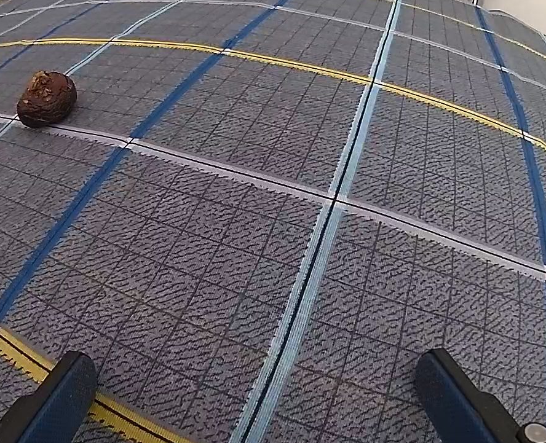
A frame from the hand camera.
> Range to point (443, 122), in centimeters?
Looks like 19.9cm.
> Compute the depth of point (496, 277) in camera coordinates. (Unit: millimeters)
Roughly 133mm.
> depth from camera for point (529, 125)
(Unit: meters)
Point (529, 125) sits about 0.208m away.
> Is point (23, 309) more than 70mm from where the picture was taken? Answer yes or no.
Yes
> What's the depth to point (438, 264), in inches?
Roughly 5.4in from the viewpoint.
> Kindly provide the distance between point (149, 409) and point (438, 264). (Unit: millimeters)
Roughly 115mm in a straight line.
